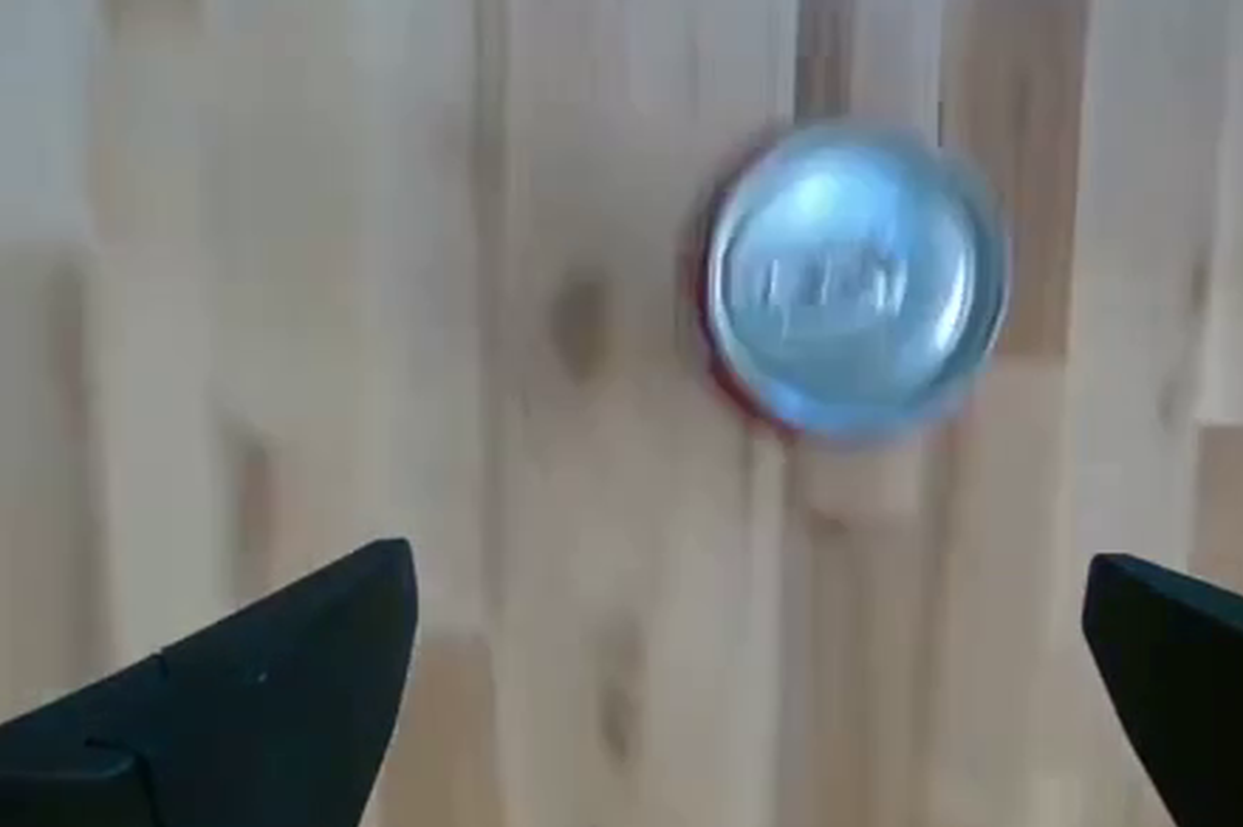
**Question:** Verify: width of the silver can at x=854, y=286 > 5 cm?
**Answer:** Yes.

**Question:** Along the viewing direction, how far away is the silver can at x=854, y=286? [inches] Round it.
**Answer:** Roughly 11 in from the viewpoint.

